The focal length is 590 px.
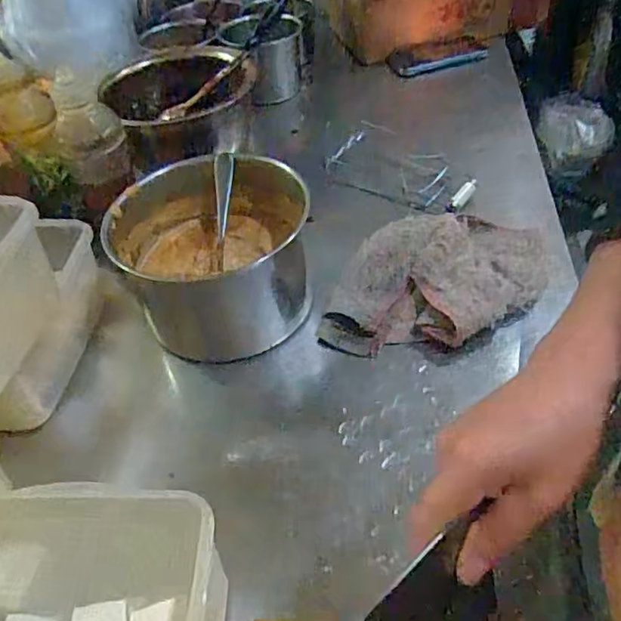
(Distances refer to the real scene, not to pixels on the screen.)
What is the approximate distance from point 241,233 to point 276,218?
0.140ft

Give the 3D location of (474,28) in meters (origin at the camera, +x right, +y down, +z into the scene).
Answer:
(0.299, -0.517, 1.071)

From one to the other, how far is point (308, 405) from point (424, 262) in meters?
0.189

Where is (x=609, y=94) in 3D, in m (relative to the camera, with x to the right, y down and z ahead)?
(0.523, -0.379, 1.023)

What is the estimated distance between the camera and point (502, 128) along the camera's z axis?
87.5 cm

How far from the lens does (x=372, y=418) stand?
0.511m

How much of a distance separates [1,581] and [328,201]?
20.17 inches

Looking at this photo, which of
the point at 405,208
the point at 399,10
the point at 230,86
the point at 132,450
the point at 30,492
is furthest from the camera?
the point at 399,10

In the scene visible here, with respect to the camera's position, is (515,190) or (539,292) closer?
(539,292)

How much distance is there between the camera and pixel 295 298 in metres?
0.594

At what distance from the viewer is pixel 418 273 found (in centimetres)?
58.7

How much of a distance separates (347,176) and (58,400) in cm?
43.5

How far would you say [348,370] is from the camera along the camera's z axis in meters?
0.553

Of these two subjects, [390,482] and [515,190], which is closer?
[390,482]

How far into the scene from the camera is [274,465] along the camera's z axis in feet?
1.599

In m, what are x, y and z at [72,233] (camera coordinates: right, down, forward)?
(-0.254, -0.082, 0.626)

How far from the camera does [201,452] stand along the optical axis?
503mm

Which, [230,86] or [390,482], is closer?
[390,482]

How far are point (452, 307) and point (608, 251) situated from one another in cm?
23.4

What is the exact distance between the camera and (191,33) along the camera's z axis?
969mm

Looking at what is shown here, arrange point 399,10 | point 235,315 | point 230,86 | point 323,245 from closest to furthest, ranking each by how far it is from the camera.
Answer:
point 235,315 → point 323,245 → point 230,86 → point 399,10

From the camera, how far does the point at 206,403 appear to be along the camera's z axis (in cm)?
54.2

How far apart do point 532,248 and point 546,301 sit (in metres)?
0.071
